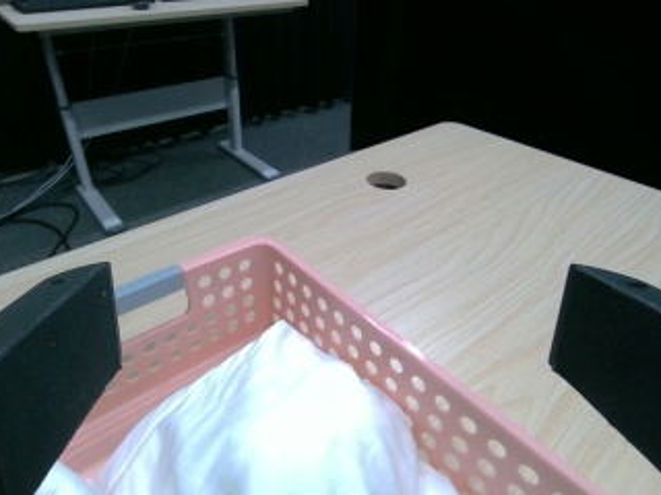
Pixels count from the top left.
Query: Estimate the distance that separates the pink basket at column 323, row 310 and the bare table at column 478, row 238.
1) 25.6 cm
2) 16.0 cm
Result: 1) 25.6 cm
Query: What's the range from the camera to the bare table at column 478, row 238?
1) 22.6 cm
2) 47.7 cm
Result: 2) 47.7 cm
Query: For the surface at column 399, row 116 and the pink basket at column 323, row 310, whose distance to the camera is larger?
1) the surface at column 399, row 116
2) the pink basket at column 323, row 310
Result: 1) the surface at column 399, row 116
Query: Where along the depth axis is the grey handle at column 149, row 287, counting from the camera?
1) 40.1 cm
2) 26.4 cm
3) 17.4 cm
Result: 2) 26.4 cm
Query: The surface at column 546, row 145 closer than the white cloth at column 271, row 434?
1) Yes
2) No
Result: 2) No
